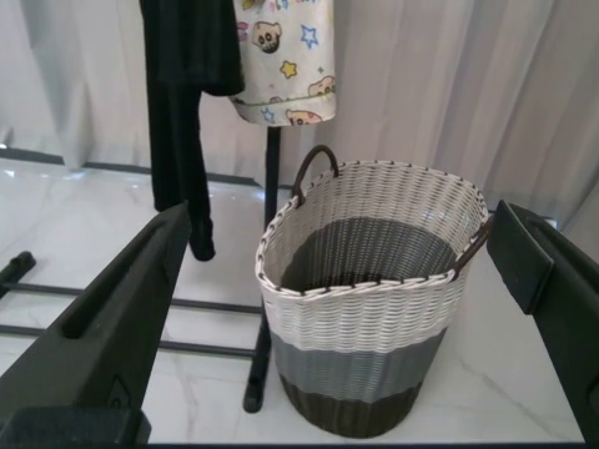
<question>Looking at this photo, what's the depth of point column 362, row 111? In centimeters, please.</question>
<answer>143.5 cm</answer>
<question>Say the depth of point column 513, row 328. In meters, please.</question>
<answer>1.086 m</answer>
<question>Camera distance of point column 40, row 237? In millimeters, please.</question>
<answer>1259 mm</answer>
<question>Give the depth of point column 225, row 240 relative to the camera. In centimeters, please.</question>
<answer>133.6 cm</answer>
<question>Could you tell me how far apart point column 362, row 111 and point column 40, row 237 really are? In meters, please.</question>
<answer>1.134 m</answer>
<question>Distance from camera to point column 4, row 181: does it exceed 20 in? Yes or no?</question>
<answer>yes</answer>
